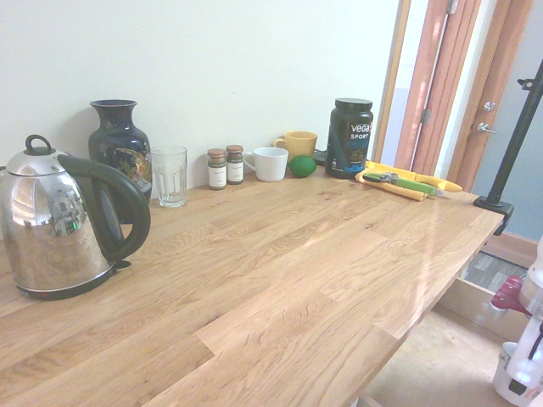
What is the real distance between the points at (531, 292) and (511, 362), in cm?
10.2
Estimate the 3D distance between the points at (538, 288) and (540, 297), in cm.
1.2
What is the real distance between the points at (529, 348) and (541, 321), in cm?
4.2
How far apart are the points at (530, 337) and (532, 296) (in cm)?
6.1
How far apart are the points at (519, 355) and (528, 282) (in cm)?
10.4
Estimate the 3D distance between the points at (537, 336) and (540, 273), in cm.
8.7
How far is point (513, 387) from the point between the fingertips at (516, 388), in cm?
1.1
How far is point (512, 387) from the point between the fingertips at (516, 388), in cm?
1.2
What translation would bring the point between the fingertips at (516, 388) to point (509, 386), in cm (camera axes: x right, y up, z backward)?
-1.2, 0.5, 0.1
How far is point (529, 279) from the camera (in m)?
0.48
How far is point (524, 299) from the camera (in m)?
0.49
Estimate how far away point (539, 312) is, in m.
0.47
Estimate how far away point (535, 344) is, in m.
0.43
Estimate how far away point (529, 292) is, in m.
0.48
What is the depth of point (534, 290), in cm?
47.0
